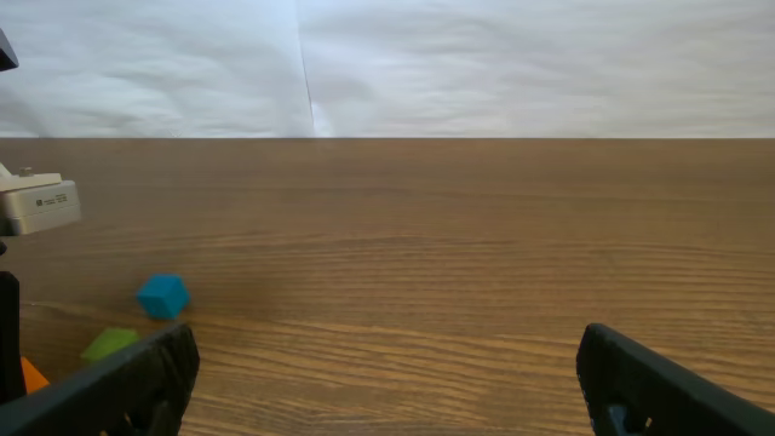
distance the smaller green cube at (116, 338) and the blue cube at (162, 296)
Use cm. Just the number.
4.9
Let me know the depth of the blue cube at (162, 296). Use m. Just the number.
0.331
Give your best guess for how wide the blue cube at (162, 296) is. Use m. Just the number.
0.039
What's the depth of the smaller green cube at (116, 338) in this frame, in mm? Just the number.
289
